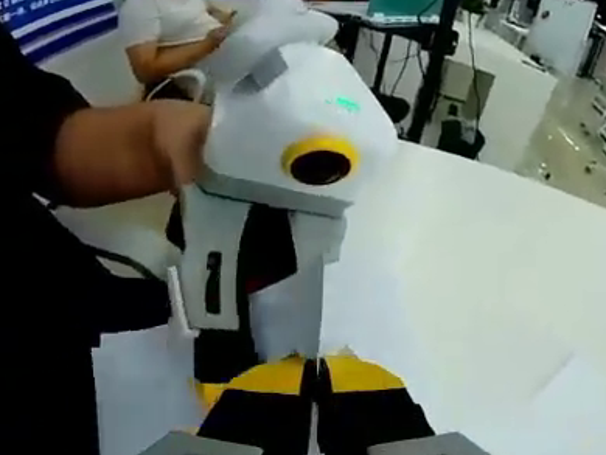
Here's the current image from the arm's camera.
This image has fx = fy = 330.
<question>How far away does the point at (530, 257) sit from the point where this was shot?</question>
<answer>About 32.3 cm.</answer>
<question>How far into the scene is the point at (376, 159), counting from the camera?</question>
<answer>About 12.2 cm.</answer>
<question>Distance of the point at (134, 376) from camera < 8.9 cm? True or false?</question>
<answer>False.</answer>
